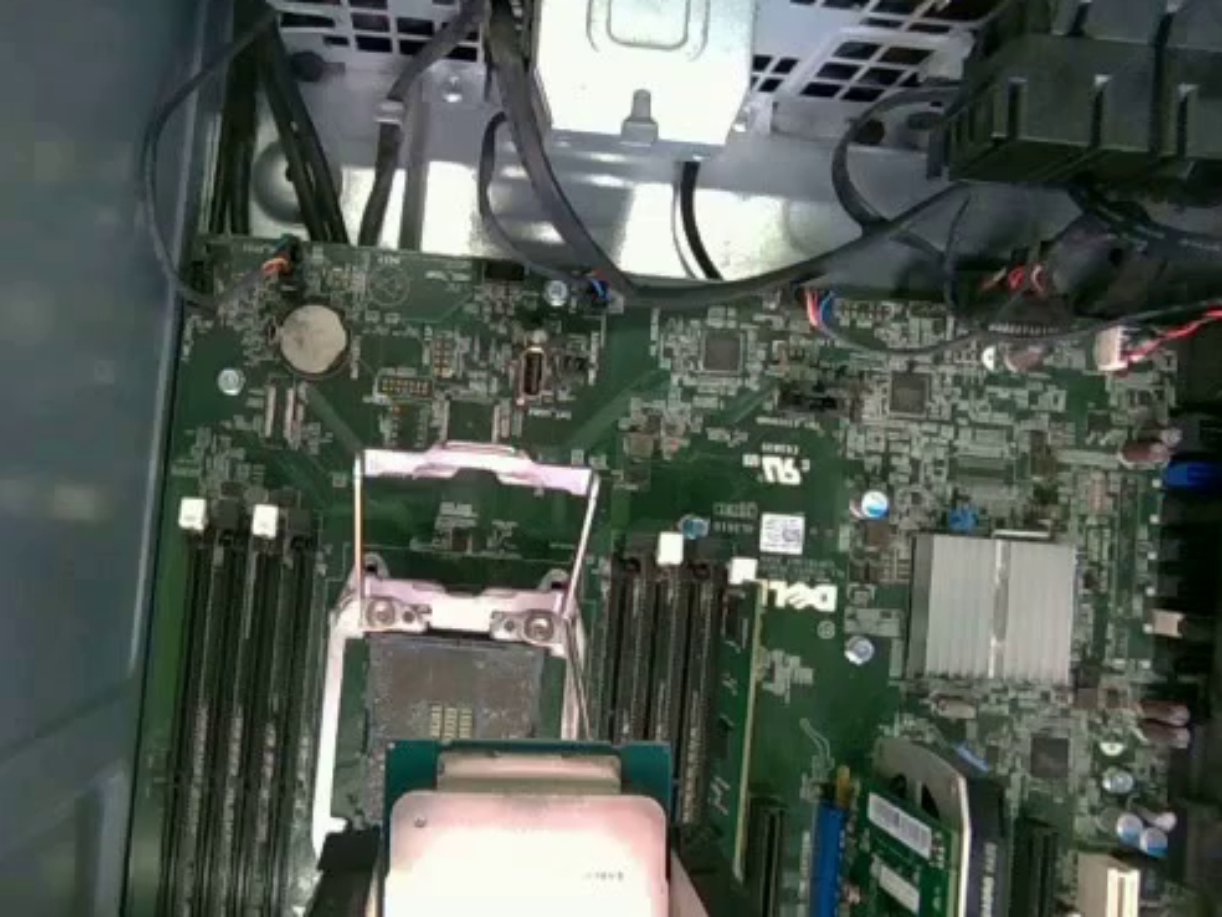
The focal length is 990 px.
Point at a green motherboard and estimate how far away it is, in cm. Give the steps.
Pixel: (778, 465)
Opposite edges: (154, 604), (1148, 669)
Span in the image = √((1148 - 154)² + (669 - 604)²) = 996 px
True span ≈ 30.0 cm
Distance from the camera = focal length × true span / span in the image = 990 × 30.0 / 996 = 29.8 cm
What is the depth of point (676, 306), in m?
0.288
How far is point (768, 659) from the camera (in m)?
0.295
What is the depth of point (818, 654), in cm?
29.5
